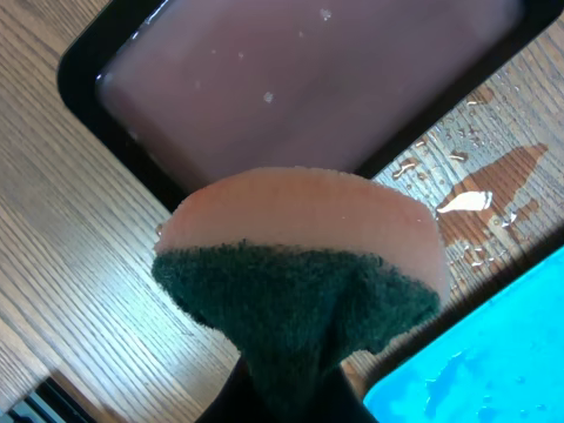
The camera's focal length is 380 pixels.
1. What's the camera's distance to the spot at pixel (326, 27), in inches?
It's roughly 10.1 inches from the lens.
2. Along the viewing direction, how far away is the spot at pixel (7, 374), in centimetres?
32.4 centimetres or so.
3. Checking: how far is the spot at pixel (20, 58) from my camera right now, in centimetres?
27.6 centimetres or so.
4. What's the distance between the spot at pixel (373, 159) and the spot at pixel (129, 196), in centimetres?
The distance is about 18.2 centimetres.
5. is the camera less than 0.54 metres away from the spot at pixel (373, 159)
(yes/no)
yes
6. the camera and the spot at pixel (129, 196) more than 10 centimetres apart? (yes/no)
yes
